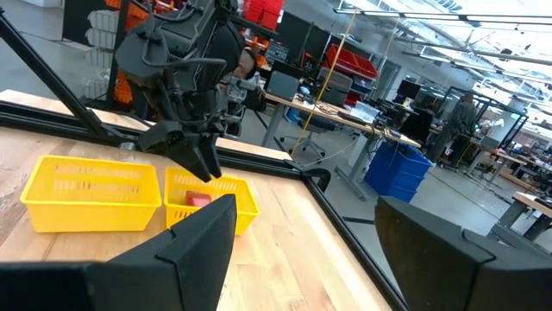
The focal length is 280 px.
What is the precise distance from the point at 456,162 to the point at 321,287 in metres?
5.376

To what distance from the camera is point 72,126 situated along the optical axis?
552 millimetres

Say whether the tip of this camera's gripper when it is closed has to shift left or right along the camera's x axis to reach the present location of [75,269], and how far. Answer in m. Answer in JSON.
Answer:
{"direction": "left", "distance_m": 0.036}

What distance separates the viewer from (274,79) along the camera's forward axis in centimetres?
216.3

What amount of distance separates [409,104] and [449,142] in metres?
0.901

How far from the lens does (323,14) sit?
4.886m

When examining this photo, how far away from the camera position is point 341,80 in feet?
10.975

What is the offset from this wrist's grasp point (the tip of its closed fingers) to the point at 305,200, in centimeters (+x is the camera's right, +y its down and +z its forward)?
(5.8, 8.9, 57.7)

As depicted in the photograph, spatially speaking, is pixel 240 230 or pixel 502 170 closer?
pixel 240 230

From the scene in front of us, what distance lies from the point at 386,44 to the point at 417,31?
505 millimetres

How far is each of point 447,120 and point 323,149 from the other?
2370 mm

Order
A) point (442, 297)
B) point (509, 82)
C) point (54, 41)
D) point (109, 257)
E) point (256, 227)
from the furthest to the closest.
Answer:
point (509, 82) > point (54, 41) > point (256, 227) > point (109, 257) > point (442, 297)

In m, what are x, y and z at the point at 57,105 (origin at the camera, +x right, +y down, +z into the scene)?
(-0.493, -0.114, 0.619)

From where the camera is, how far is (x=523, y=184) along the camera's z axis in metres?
4.542

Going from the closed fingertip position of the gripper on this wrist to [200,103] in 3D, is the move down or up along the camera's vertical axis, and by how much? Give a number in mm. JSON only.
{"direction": "up", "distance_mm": 98}

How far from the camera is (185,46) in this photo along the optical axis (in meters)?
0.404

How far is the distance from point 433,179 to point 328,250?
4.429 m

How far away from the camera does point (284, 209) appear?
2.007 feet

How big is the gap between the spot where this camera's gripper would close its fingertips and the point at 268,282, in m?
0.345

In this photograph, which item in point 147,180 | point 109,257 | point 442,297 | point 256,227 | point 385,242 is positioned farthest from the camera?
point 256,227

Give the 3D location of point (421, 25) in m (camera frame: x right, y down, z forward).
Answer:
(2.423, -2.217, 4.684)

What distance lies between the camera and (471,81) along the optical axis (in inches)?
189.45

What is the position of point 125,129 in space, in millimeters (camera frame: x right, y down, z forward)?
(-342, -63, 625)

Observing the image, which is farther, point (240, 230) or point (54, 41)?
point (54, 41)

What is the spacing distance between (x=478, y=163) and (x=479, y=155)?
0.719 ft

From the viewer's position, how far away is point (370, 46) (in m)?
5.029
